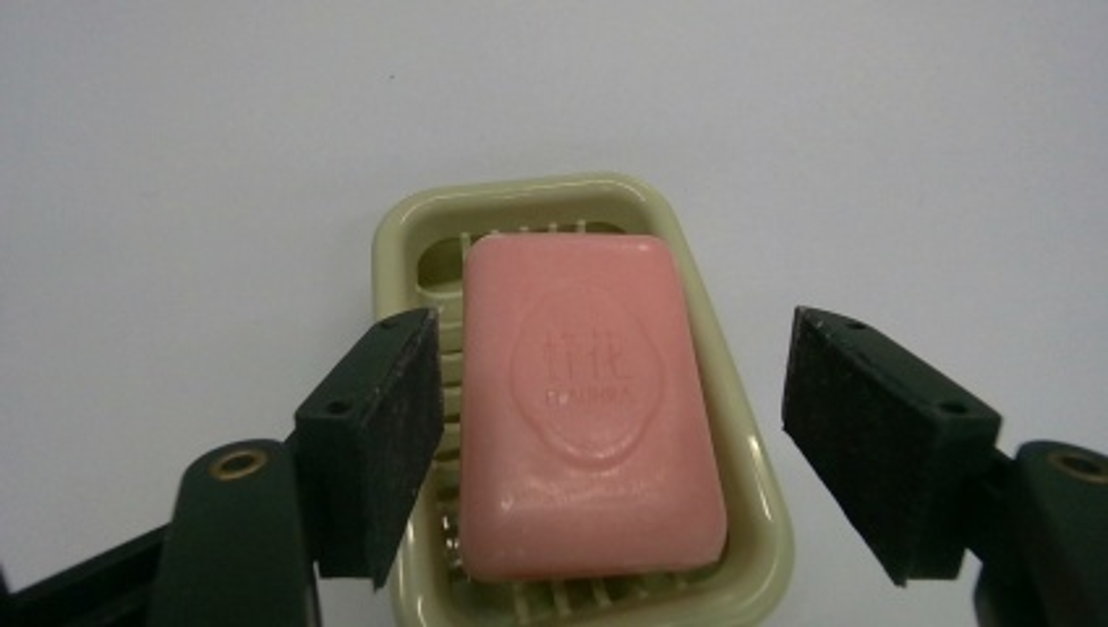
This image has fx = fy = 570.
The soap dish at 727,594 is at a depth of 0.12 meters.
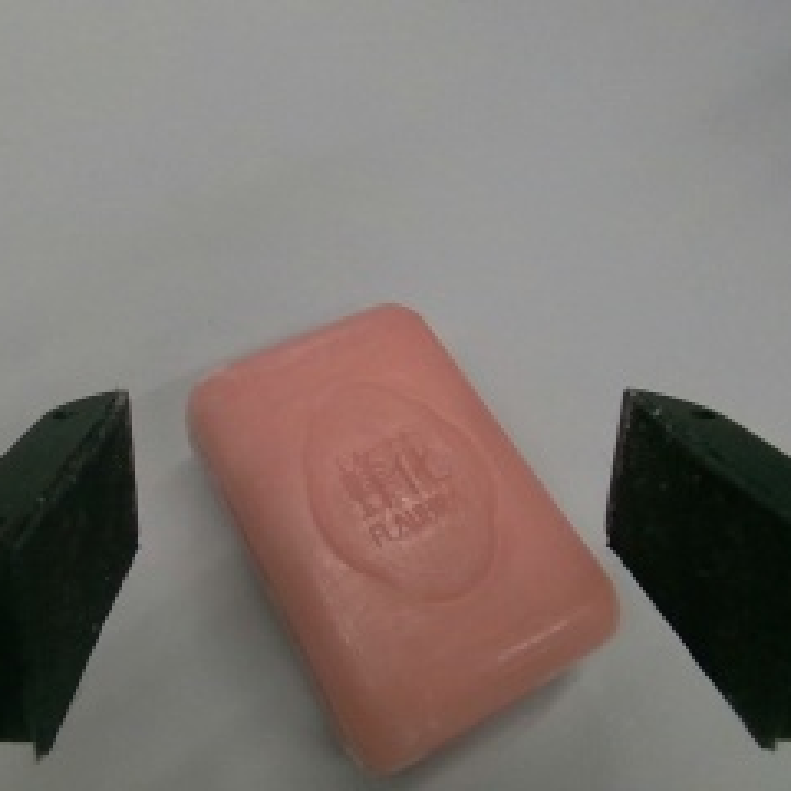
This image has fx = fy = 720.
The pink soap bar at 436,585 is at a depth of 0.12 meters.
